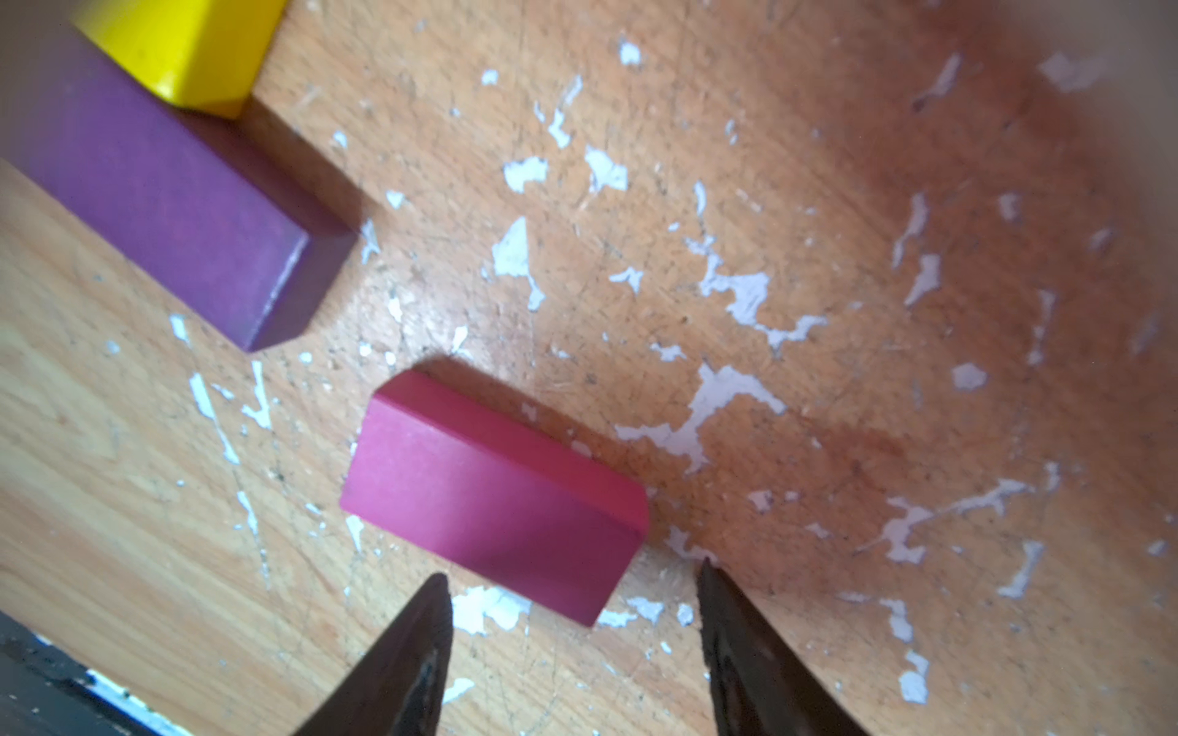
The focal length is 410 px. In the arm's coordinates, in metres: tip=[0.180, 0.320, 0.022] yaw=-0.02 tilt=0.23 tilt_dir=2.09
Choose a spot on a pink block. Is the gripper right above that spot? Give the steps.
Pink block: pixel (460, 481)
Going straight down, the gripper lands at: (580, 597)
Gap right in the picture ≈ -0.025 m
Gap up in the picture ≈ 0.030 m
Picture right, in the arm's axes = (cos(yaw), sin(yaw)) = (cos(-0.02), sin(-0.02)) = (1.000, -0.020)
Picture up, in the arm's axes = (-sin(yaw), cos(yaw)) = (0.020, 1.000)
Move = gap right * picture right + gap up * picture up = -0.025 * (1.000, -0.020) + 0.030 * (0.020, 1.000) = (-0.024, 0.030) m
Target = tip + move = (0.180, 0.320) + (-0.024, 0.030) = (0.156, 0.350) m
Distance to move = sqrt((-0.024)^2 + 0.030^2) = 0.038 m
Lined up (within 0.02 m)? 0.038 >= 0.02, so no
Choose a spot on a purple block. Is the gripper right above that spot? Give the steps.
Purple block: pixel (157, 175)
Going straight down, the gripper lands at: (580, 597)
Gap right in the picture ≈ -0.078 m
Gap up in the picture ≈ 0.084 m
Picture right, in the arm's axes = (cos(yaw), sin(yaw)) = (cos(-0.02), sin(-0.02)) = (1.000, -0.020)
Picture up, in the arm's axes = (-sin(yaw), cos(yaw)) = (0.020, 1.000)
Move = gap right * picture right + gap up * picture up = -0.078 * (1.000, -0.020) + 0.084 * (0.020, 1.000) = (-0.076, 0.086) m
Target = tip + move = (0.180, 0.320) + (-0.076, 0.086) = (0.104, 0.406) m
Distance to move = sqrt((-0.076)^2 + 0.086^2) = 0.115 m
Lined up (within 0.02 m)? 0.115 >= 0.02, so no
